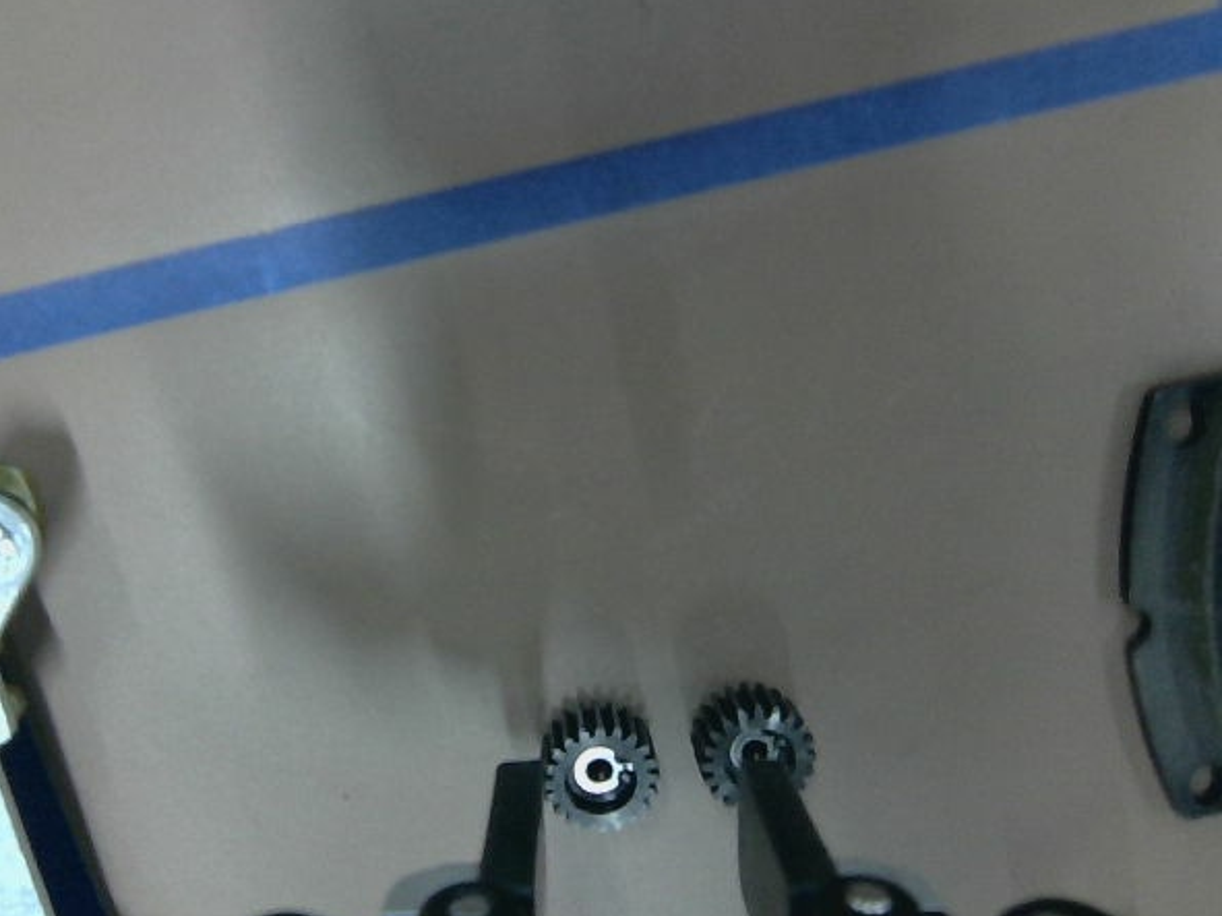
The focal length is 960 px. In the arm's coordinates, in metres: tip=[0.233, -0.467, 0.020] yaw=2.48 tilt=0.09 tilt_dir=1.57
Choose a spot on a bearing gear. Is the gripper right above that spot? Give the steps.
Bearing gear: at (747, 720)
Where the gripper would land: (629, 771)
Gap right in the picture ≈ 0.022 m
Gap up in the picture ≈ 0.009 m
Picture right, in the arm's axes = (cos(yaw), sin(yaw)) = (cos(2.48), sin(2.48)) = (-0.789, 0.614)
Picture up, in the arm's axes = (-sin(yaw), cos(yaw)) = (-0.614, -0.789)
Move = gap right · picture right + gap up · picture up = 0.022 · (-0.789, 0.614) + 0.009 · (-0.614, -0.789) = (-0.023, 0.006) m
New position = tip + move = (0.233, -0.467) + (-0.023, 0.006) = (0.210, -0.461) m
Distance to move = √((-0.023)² + 0.006²) = 0.024 m
Lined up (within 0.02 m)? 0.024 ≥ 0.02, so no
